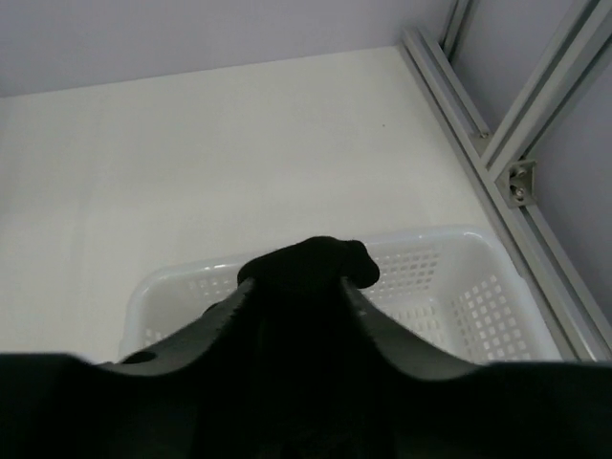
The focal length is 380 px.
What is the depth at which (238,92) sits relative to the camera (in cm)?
60.6

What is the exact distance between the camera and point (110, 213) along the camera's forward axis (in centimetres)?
49.9

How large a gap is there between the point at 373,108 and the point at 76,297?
0.488m

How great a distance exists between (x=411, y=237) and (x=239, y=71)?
44.4cm

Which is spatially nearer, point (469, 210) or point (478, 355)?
point (478, 355)

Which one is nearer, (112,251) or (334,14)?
(112,251)

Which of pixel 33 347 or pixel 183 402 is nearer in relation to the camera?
pixel 183 402

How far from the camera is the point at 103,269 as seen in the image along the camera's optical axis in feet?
1.510

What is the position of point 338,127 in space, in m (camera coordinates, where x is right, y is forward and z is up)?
(0.049, 0.566, 0.159)

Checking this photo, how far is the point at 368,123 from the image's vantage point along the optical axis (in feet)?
1.864

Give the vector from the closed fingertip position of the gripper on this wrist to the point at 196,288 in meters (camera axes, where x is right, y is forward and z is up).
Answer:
(-0.100, 0.206, -0.033)

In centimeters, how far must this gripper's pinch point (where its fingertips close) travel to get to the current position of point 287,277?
0.6

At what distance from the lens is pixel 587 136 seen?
386 mm

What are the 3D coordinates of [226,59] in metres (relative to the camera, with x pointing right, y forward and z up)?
(-0.134, 0.626, 0.290)

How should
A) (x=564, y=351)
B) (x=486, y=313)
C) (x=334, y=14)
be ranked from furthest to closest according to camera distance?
(x=334, y=14) → (x=564, y=351) → (x=486, y=313)

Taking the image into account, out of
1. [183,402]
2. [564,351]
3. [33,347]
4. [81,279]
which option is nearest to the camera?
[183,402]

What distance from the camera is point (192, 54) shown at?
1.991 ft

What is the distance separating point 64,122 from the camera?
0.581 metres

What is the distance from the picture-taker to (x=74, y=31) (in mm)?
543

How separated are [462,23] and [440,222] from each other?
0.369 meters

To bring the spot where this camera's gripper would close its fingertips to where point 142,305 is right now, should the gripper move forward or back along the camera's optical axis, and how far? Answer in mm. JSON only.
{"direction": "forward", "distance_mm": 180}

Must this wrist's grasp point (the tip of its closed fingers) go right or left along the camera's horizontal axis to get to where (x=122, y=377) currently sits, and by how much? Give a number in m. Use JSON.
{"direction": "left", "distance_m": 0.017}

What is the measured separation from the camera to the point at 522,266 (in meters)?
0.439

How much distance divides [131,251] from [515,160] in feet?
1.572

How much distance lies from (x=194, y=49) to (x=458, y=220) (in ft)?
1.588

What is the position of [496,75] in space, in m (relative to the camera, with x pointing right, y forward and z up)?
(0.282, 0.548, 0.233)

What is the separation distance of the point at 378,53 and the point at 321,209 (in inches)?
13.24
